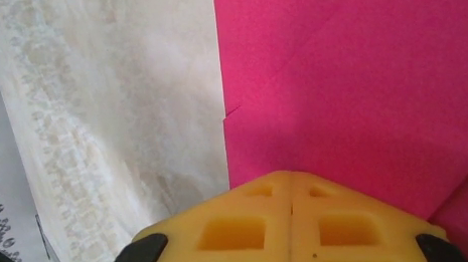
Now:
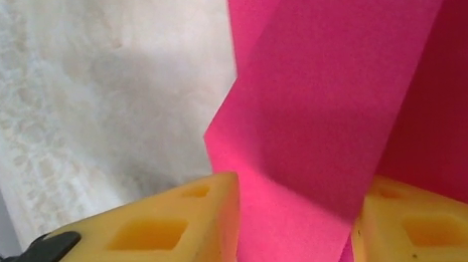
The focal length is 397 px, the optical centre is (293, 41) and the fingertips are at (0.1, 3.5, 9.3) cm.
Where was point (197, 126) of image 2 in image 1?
[193, 124]
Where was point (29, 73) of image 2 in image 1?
[40, 38]
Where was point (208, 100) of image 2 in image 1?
[199, 96]
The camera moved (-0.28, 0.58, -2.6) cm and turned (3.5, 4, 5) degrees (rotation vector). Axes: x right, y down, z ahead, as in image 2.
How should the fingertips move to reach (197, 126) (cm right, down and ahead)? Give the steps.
Match in image 1: (193, 124)
Lens distortion: small
Without the rotation = (193, 124) rotated by (-3.5, -4, -5) degrees = (170, 162)
Disparity in y = 162 − 126 = 36 px
Pixels from centre = 162 − 41 = 121 px
Depth = (focal length × move down − pixels from centre × move ahead) / disparity = (397 × 0.58 − 121 × (-2.6)) / 36 = (230.26 − (-314.6)) / 36 = 544.86 / 36 = 15.1 cm
Right of the camera = (x − centre x) × depth / focal length = (197 − 293) × 15.1 / 397 = -3.7 cm
Down from the camera = (y − centre y) × depth / focal length = (126 − 41) × 15.1 / 397 = 3.2 cm
From the fingertips = (right, down, depth) − fingertips = (-3.7, 3.2, 15.1) − (0.1, 3.5, 9.3) = (-3.8, -0.3, 5.8) cm
Would closing now pinch that exact spot? no
